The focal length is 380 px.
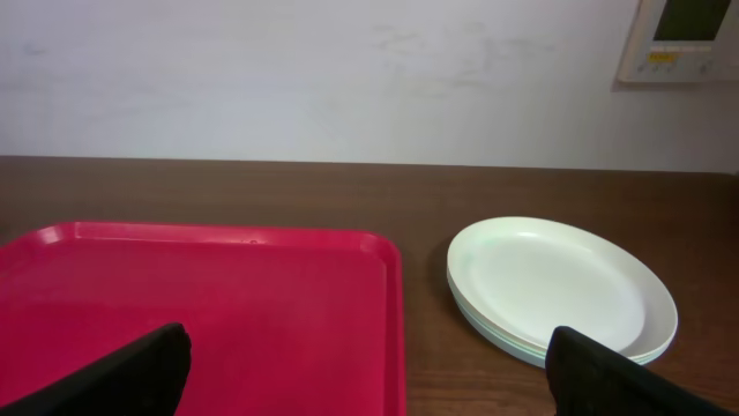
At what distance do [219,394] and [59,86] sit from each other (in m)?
0.60

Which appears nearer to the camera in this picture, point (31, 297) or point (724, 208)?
point (31, 297)

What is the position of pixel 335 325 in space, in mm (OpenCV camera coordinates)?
(-26, 100, 316)

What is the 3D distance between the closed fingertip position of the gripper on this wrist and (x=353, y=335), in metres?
0.22

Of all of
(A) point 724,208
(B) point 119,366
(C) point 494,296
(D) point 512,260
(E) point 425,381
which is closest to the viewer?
(B) point 119,366

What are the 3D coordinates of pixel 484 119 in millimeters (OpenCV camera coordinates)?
(185, -136, 585)

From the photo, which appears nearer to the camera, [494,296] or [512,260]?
[494,296]

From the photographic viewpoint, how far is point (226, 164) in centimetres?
61.9

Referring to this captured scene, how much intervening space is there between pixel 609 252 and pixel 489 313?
0.497ft

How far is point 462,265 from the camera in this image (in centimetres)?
35.4

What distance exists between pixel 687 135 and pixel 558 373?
687mm

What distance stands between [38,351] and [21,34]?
52.2 centimetres

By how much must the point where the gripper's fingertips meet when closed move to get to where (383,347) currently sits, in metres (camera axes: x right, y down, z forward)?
(0.014, 0.076, 0.201)

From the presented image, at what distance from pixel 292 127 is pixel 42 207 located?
1.166 ft

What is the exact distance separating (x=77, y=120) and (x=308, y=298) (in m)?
0.55

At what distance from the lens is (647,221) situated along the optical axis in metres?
0.47

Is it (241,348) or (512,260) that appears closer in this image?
(241,348)

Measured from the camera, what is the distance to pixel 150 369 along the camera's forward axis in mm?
79

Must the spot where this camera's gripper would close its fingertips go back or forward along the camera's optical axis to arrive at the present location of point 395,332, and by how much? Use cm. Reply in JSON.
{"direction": "forward", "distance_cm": 20.0}

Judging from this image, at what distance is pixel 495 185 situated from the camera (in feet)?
1.82

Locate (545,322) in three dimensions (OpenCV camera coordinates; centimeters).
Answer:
(15.1, 9.8, 31.3)

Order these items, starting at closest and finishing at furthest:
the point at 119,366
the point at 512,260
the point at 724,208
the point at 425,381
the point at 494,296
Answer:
the point at 119,366
the point at 425,381
the point at 494,296
the point at 512,260
the point at 724,208

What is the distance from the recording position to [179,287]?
0.36m

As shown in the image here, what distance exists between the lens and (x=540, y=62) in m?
0.54

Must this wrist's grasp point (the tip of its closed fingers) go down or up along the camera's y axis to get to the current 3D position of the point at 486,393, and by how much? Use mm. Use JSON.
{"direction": "down", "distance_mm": 98}

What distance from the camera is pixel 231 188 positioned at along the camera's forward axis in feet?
1.78

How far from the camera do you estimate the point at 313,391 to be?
26.3cm
